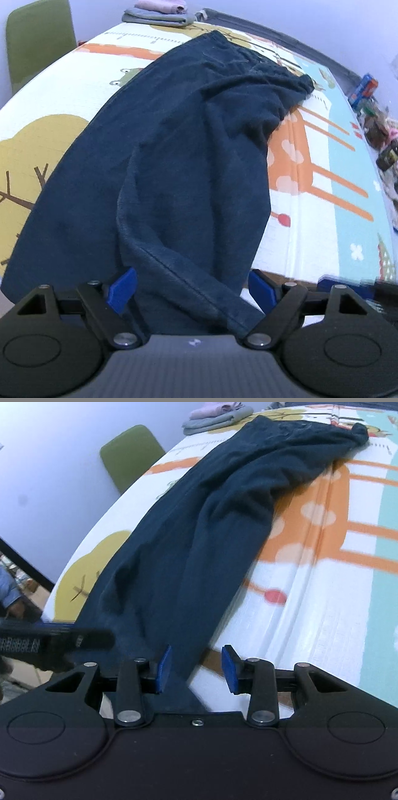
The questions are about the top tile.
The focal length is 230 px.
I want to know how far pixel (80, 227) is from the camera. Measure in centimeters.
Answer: Roughly 24.3 centimeters.
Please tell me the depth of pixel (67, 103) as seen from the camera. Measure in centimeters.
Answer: Roughly 34.7 centimeters.
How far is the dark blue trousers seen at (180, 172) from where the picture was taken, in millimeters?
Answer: Roughly 302 millimeters.
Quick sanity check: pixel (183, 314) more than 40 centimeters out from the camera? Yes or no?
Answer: No.
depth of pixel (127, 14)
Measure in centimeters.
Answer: Roughly 59.6 centimeters.
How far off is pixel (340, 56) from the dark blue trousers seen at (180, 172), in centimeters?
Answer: Roughly 207.8 centimeters.
